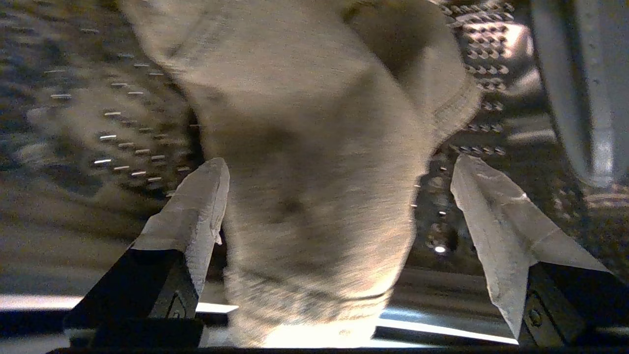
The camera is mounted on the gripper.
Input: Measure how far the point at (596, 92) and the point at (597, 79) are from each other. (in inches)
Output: 0.4in
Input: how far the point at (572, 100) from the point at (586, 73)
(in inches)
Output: 0.9in
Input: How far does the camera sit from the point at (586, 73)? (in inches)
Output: 10.1in
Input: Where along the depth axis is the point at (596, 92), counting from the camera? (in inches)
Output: 9.9in
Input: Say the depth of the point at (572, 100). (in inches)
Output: 10.5in
